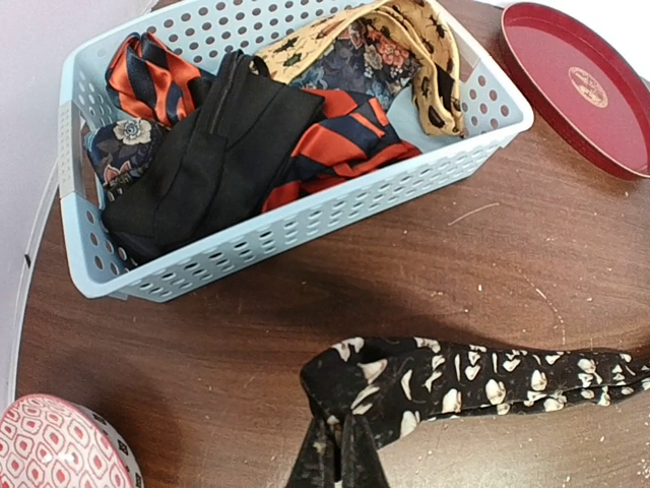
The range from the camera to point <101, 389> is 194 millimetres.
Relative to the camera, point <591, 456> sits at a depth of 206 millimetres.
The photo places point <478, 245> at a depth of 252 millimetres.
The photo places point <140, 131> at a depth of 177 millimetres.
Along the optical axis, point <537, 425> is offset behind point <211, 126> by 40 millimetres.
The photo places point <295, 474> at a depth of 64 millimetres.
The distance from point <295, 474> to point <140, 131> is 199 millimetres.
